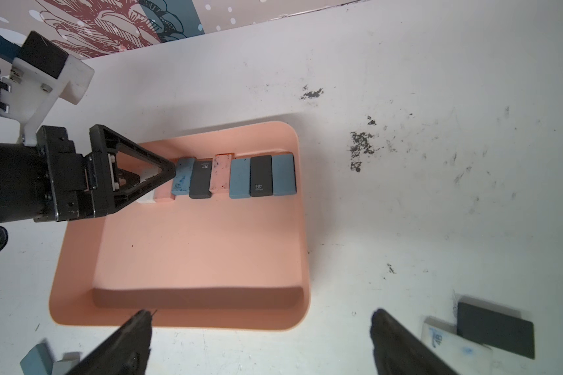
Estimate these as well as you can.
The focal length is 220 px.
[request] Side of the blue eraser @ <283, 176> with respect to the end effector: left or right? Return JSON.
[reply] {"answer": "right"}
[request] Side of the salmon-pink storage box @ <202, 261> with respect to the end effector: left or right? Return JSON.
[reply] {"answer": "left"}
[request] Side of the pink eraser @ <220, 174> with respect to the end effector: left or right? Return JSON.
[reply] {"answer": "left"}
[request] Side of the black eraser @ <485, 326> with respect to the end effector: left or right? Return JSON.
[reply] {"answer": "right"}
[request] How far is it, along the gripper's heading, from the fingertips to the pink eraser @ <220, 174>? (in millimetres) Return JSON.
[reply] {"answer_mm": 186}
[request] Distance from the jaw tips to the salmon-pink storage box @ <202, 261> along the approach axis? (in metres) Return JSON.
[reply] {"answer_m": 0.130}
